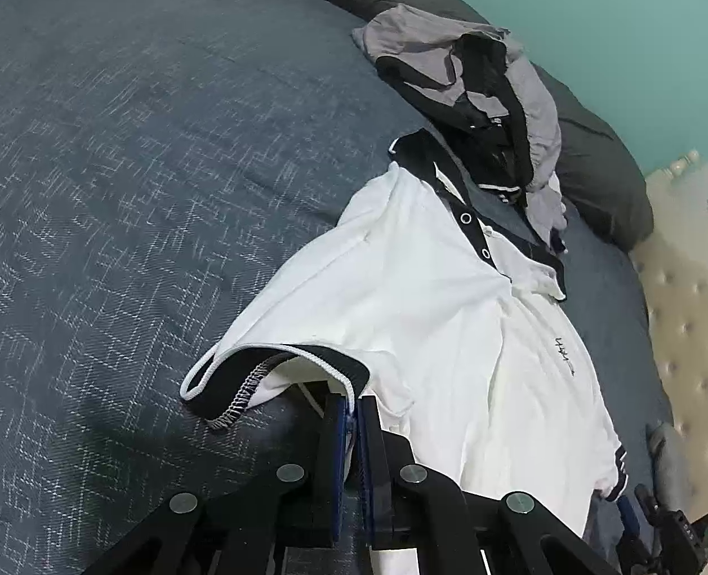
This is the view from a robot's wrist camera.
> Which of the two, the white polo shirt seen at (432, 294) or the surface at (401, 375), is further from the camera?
The white polo shirt seen at (432, 294) is the farther one.
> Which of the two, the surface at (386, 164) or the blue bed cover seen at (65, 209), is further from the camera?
The surface at (386, 164) is the farther one.
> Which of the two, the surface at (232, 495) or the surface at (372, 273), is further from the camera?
The surface at (372, 273) is the farther one.
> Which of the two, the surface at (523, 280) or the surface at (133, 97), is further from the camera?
The surface at (523, 280) is the farther one.
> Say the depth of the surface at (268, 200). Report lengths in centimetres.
I'd say 21 centimetres.
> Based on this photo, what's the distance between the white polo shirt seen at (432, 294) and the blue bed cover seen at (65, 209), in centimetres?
The distance is about 24 centimetres.
